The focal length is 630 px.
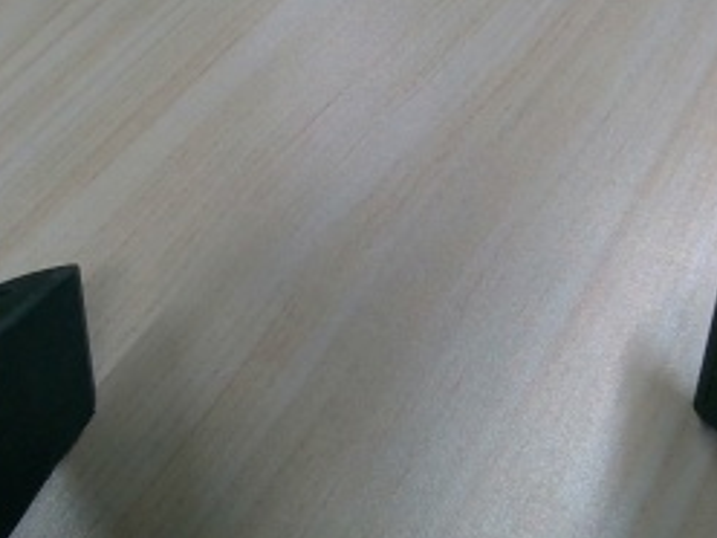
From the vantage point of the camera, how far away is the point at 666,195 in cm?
11.8

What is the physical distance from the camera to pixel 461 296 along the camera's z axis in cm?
10.9

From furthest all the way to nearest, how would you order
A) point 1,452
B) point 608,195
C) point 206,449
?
point 608,195
point 206,449
point 1,452

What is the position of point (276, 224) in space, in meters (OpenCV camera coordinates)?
(-0.015, -0.008, 0.114)

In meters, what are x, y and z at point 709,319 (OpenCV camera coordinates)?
(0.060, 0.009, 0.108)

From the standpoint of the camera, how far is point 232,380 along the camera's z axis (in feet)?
0.33

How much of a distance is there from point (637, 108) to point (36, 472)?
0.399 feet

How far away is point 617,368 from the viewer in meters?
0.10

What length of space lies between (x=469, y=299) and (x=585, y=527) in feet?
0.13

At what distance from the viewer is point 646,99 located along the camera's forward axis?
127 mm

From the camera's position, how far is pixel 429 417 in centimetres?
10.0

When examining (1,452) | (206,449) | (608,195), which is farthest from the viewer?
(608,195)

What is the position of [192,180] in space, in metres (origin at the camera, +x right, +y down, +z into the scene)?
(-0.031, -0.017, 0.117)

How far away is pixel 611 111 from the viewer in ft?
0.41

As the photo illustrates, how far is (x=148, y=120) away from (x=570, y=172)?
0.08m

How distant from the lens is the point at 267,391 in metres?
0.10

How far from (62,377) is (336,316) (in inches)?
1.78

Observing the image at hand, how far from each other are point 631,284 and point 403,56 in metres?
0.06

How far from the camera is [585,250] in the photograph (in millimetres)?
113

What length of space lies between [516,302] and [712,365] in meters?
0.03

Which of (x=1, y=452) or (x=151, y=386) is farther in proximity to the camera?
(x=151, y=386)
